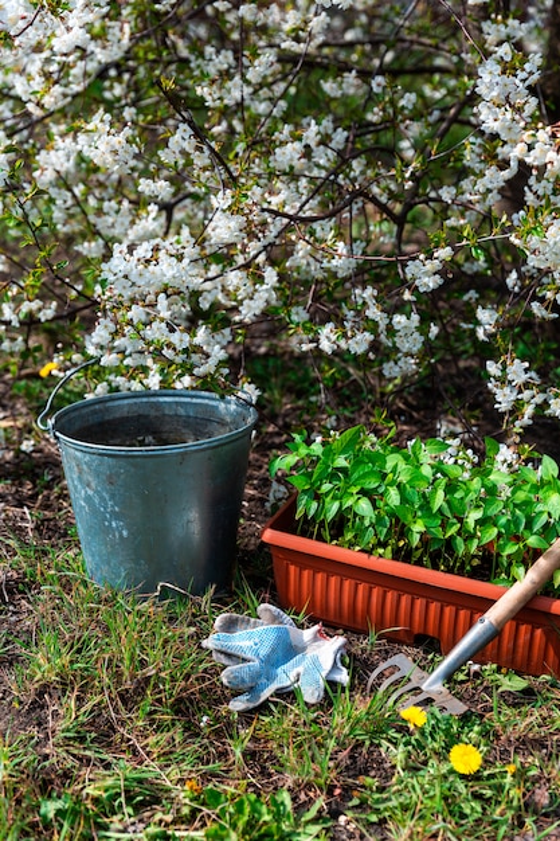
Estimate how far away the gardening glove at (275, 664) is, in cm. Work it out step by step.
Edges: (201, 644), (345, 644)
Actual size ≈ 35.3 cm
Size in the image = 345 − 201 = 144 px
Focal length ≈ 890 px
Depth = focal length × actual size ÷ size in the image = 890 × 35.3 ÷ 144 = 218.2 cm
